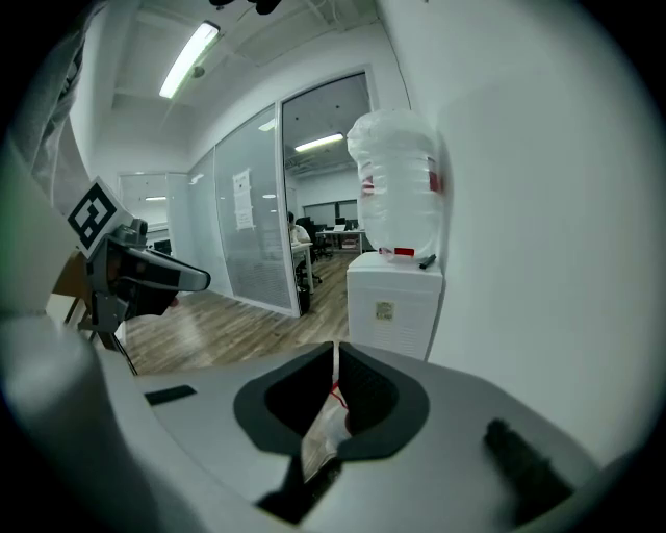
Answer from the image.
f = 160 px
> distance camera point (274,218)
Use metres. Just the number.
1.498
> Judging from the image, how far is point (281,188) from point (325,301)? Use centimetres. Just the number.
144.8
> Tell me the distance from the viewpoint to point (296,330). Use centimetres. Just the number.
149.0
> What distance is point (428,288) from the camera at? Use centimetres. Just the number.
39.2
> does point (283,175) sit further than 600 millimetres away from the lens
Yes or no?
Yes
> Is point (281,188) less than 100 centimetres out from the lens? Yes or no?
No
